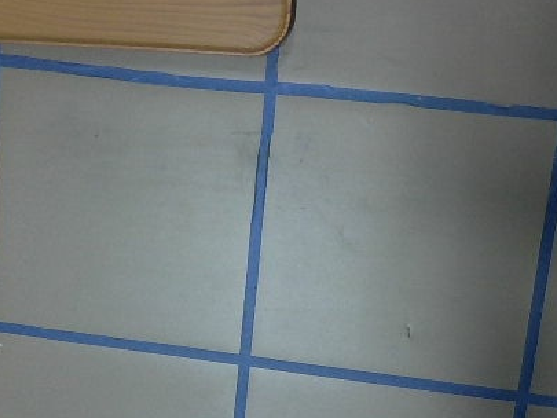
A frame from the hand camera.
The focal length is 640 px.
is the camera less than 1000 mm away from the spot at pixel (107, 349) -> yes
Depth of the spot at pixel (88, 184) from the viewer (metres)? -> Approximately 0.562 m.
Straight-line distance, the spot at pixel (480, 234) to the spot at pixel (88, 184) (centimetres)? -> Best guess: 33.8 cm.
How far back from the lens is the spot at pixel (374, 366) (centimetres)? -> Roughly 54.6 cm.
